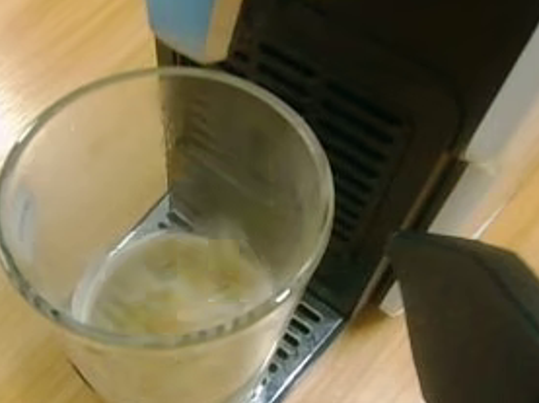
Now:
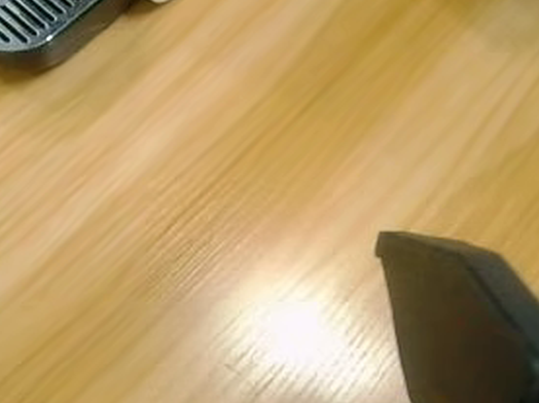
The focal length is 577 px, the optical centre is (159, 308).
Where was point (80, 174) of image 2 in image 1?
out of view
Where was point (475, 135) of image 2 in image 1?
out of view
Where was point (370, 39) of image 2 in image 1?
out of view
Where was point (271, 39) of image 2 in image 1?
out of view
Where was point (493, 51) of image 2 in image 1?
out of view
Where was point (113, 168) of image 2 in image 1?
out of view
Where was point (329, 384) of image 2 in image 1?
out of view
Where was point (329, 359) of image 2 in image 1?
out of view
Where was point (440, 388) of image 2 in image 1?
on the gripper
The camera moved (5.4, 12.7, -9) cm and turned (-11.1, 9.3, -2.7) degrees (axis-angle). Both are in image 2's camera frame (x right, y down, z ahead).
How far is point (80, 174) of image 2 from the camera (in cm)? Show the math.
Same point in image 1: out of view, so can't triangulate
Depth ≈ 28.7 cm
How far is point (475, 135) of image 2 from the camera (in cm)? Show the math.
Same point in image 1: out of view, so can't triangulate
Depth ≈ 32.0 cm
